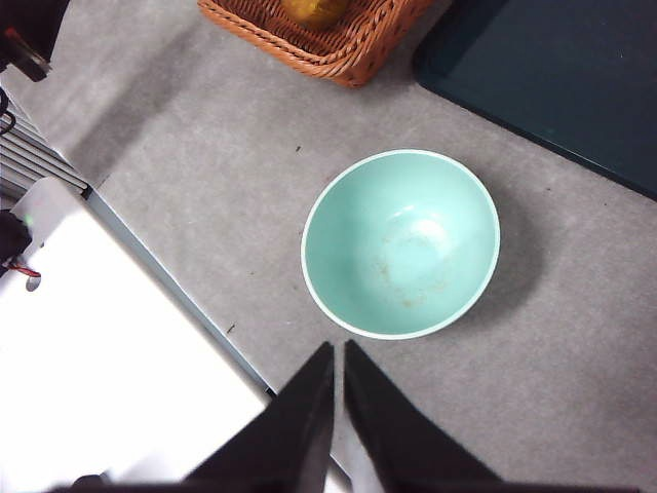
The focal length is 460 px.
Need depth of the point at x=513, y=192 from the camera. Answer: 31.8 centimetres
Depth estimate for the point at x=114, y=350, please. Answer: 39.0 centimetres
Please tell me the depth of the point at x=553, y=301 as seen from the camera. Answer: 28.6 centimetres
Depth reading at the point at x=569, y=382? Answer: 26.9 centimetres
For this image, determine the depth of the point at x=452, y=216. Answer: 31.8 centimetres
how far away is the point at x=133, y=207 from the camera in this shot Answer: 43.7 centimetres
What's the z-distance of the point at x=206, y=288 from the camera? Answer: 37.9 centimetres
